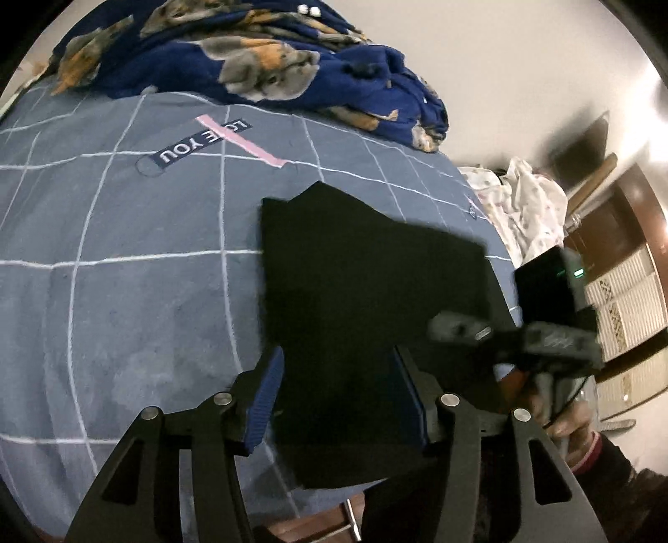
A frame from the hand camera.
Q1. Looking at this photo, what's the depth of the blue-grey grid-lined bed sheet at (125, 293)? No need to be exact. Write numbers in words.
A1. Thirteen centimetres

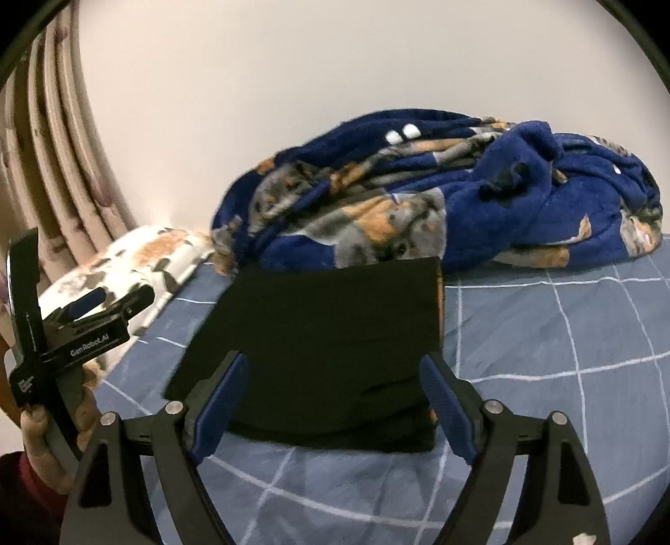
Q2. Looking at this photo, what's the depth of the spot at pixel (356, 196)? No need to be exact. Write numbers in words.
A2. Thirty-two centimetres

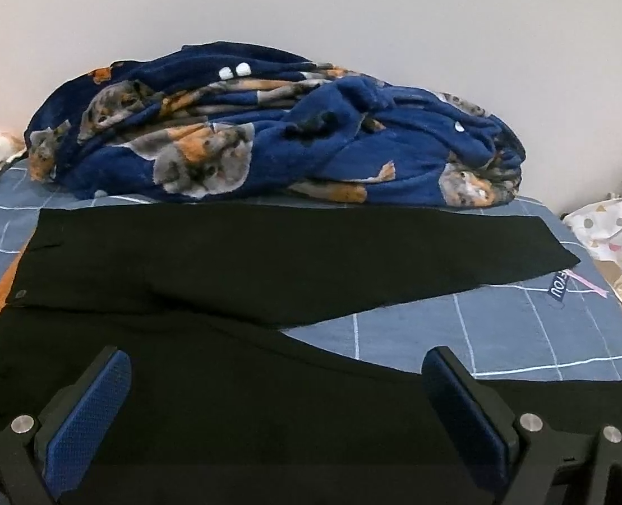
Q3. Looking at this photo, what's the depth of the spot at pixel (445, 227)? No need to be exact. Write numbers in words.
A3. Forty-seven centimetres

